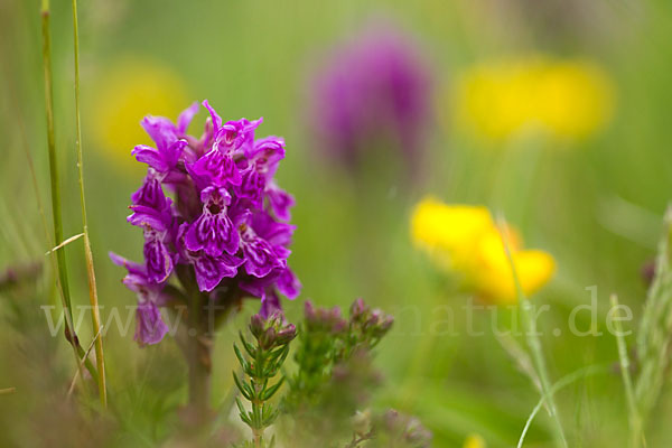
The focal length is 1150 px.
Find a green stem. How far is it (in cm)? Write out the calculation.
Pixel: (198, 358)
Opposite edges: (196, 291), (202, 422)
Size in the image = √((202 − 196)² + (422 − 291)²) = 131 px
True size ≈ 2.2 cm
Distance = focal length × true size ÷ size in the image = 1150 × 2.2 ÷ 131 = 19.3 cm
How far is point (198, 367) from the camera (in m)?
0.194
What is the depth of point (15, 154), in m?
0.285
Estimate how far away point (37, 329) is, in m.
0.178
